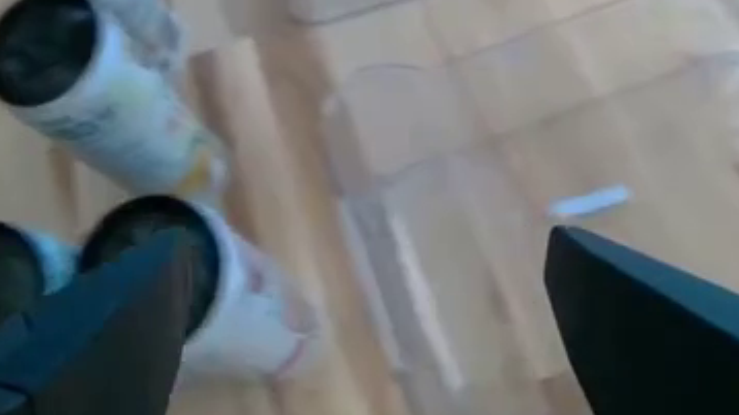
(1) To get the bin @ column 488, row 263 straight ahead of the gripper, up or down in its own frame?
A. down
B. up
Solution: A.
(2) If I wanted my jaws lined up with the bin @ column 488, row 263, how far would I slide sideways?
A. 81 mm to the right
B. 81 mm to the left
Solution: A.
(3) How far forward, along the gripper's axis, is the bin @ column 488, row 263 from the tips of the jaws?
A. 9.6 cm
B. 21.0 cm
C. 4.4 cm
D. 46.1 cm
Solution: B.
